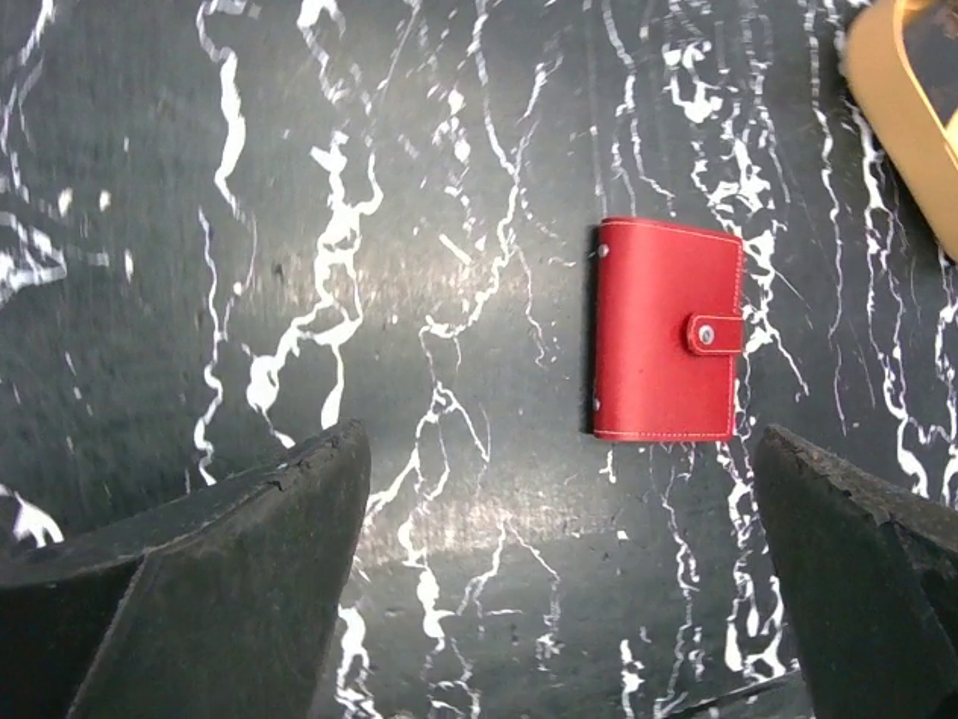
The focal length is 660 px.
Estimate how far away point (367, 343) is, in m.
0.274
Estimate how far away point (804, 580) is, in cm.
11.8
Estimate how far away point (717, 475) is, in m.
0.349
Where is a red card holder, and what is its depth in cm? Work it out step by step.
Location: (669, 323)
Endpoints: (666, 440), (672, 224)
Size in the image = sqrt((672 - 666)**2 + (440 - 224)**2) = 216 px
True size ~ 10.3 cm
Depth = focal length * true size / size in the image = 660 * 10.3 / 216 = 31.5 cm
